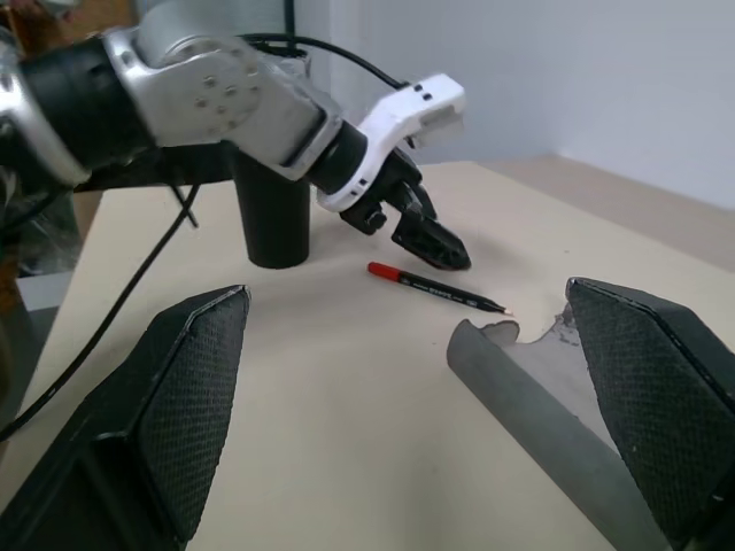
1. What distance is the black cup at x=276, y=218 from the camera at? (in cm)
approximately 38.8 centimeters
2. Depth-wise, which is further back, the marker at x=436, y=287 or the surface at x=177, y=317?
the marker at x=436, y=287
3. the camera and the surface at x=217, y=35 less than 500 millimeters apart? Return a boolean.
true
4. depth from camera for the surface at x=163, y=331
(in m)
approximately 0.070 meters
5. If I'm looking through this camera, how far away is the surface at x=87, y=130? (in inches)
approximately 8.6 inches
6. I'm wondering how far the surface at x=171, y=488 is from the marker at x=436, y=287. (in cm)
approximately 32.1 centimeters
